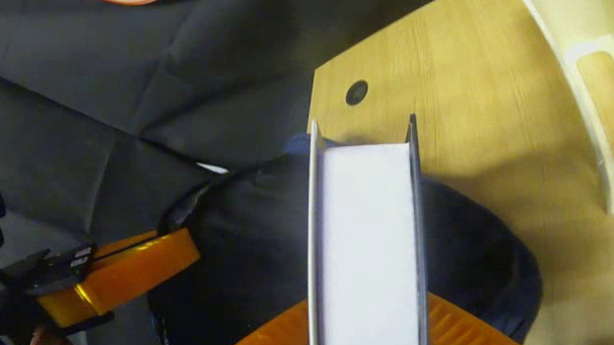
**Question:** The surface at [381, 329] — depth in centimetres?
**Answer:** about 9.8 cm

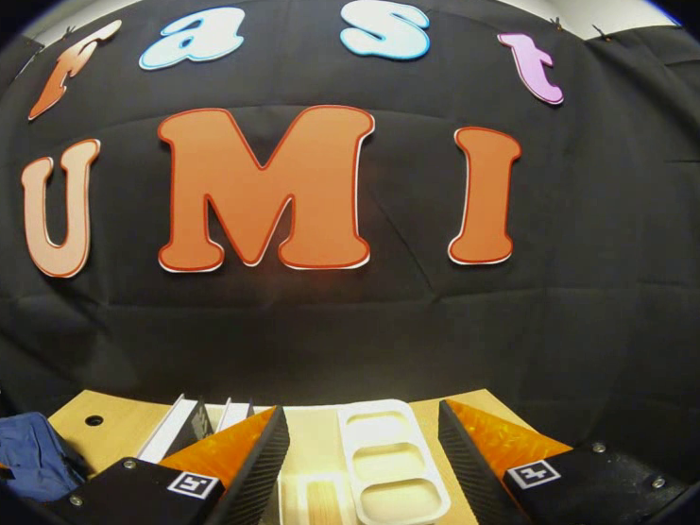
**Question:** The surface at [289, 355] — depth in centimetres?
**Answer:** about 55.3 cm

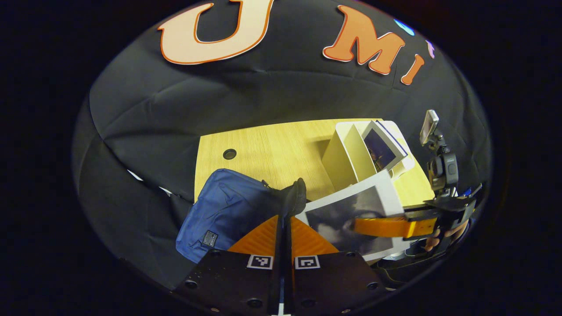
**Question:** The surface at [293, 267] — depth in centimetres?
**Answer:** about 6.1 cm

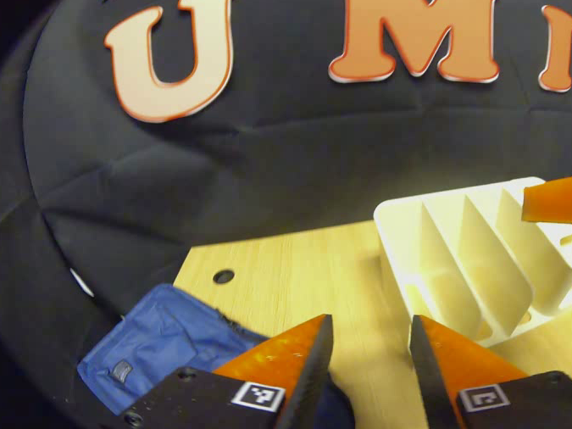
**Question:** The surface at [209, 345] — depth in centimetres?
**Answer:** about 36.0 cm

